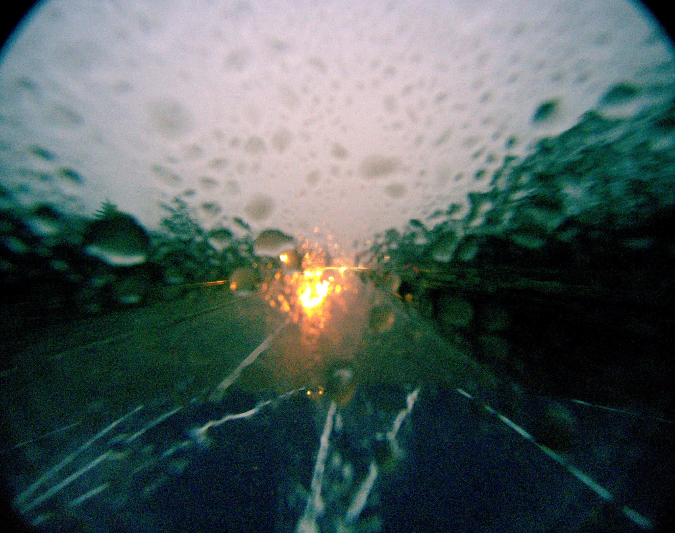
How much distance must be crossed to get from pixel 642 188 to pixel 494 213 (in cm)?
2470

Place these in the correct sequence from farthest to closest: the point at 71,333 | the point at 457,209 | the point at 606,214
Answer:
the point at 457,209 > the point at 606,214 > the point at 71,333

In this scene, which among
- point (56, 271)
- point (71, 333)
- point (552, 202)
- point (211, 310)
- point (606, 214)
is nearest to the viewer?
point (71, 333)

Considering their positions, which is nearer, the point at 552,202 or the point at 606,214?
the point at 606,214

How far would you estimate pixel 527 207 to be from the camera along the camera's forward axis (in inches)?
1445

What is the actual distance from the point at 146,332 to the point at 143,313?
13.7 feet

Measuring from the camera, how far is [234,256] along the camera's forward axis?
44270 mm

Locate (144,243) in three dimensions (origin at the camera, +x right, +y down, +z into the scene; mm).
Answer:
(-30720, -4066, 37519)

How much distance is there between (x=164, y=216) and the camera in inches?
2849

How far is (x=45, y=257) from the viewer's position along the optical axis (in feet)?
70.6

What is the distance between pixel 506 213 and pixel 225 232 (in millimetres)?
60428

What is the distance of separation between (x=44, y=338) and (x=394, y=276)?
1758 cm

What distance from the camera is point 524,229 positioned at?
41.6m

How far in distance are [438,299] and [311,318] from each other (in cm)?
545

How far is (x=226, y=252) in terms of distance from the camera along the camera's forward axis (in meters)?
52.0

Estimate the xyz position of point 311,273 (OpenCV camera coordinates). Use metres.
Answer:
(-3.36, 0.58, 29.50)

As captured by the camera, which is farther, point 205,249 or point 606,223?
point 205,249

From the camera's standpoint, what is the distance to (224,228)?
194ft

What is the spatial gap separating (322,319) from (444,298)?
5138 mm

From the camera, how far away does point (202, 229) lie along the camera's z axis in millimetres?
42963

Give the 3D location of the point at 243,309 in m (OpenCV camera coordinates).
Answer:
(-3.98, 1.70, 9.89)

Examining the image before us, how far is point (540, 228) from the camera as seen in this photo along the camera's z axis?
3750 cm
